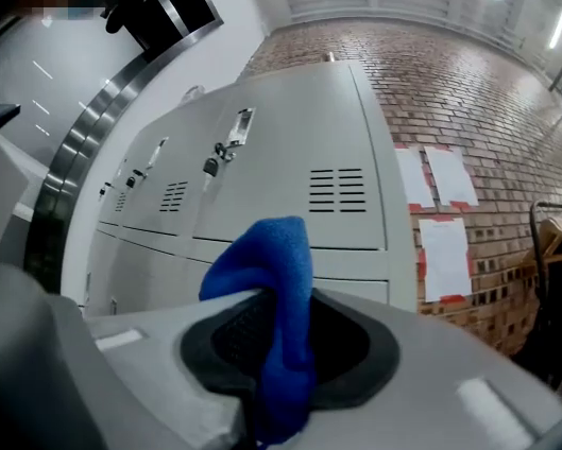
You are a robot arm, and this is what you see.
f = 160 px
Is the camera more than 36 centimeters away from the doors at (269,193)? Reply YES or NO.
NO.
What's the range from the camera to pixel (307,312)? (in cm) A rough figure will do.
It's 10 centimeters away.
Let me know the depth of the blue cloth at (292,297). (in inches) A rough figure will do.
About 4 inches.
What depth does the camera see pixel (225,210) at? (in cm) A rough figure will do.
That's 23 centimeters.
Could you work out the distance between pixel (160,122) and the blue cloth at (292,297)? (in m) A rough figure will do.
0.72 meters
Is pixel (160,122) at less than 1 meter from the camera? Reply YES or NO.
YES.
